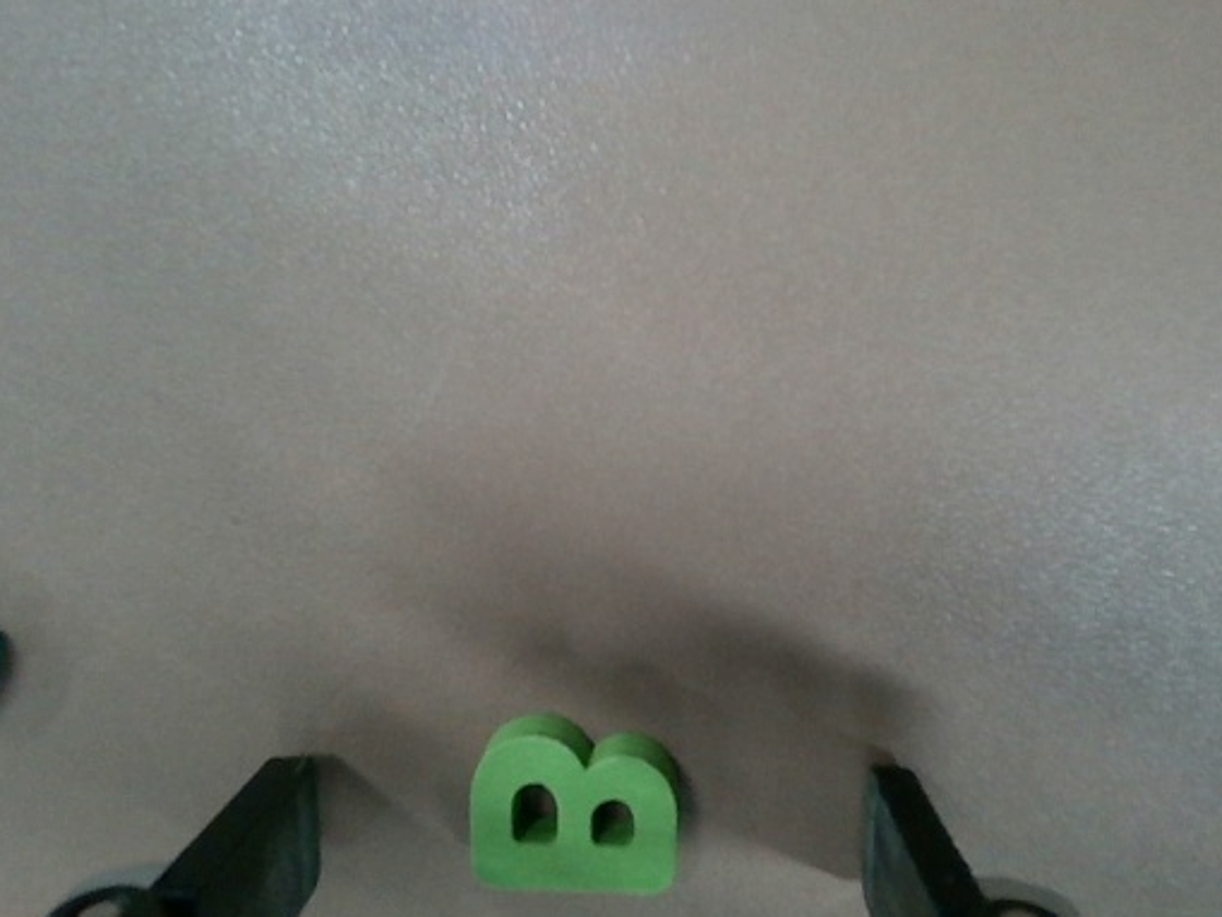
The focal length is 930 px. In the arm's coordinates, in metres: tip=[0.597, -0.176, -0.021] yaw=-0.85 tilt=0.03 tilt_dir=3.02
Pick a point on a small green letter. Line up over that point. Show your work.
Small green letter: pixel (577, 814)
Where the gripper would land: (592, 810)
Gap right in the picture: about 0.000 m
Gap up in the picture: about 0.012 m
Picture right, in the arm's axes = (cos(yaw), sin(yaw)) = (cos(-0.85), sin(-0.85)) = (0.660, -0.751)
Picture up, in the arm's axes = (-sin(yaw), cos(yaw)) = (0.751, 0.660)
Move = gap right * picture right + gap up * picture up = 0.000 * (0.660, -0.751) + 0.012 * (0.751, 0.660) = (0.009, 0.008) m
Target = tip + move = (0.597, -0.176) + (0.009, 0.008) = (0.606, -0.168) m
Length of the move = sqrt(0.009^2 + 0.008^2) = 0.012 m
Lined up to begin with (within 0.02 m)? 0.012 < 0.02, so yes
